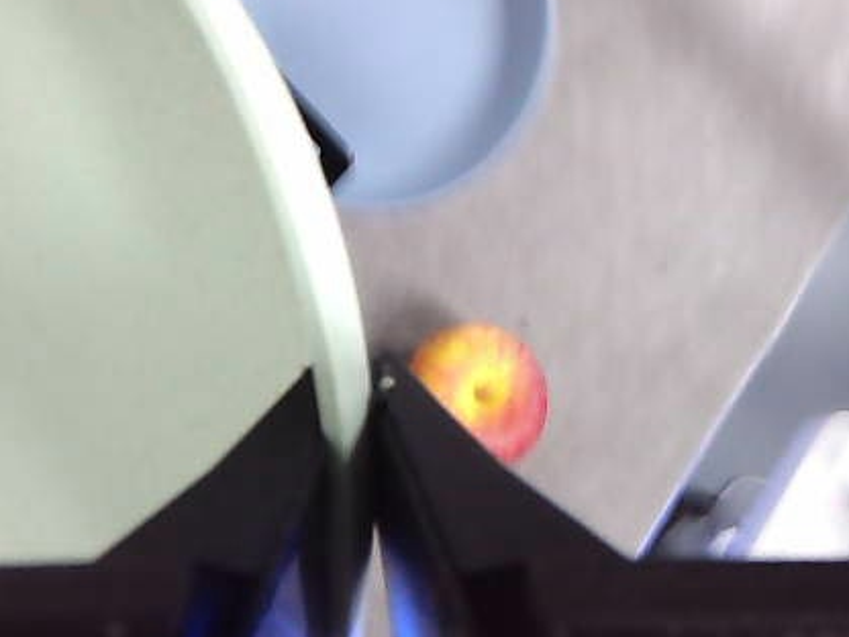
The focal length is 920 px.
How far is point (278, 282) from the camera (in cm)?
14.6
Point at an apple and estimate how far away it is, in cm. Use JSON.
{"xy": [484, 374], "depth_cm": 45.9}
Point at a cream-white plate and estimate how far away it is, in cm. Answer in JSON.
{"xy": [35, 252], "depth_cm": 18.8}
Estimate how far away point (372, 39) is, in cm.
47.2
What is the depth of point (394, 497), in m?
0.099
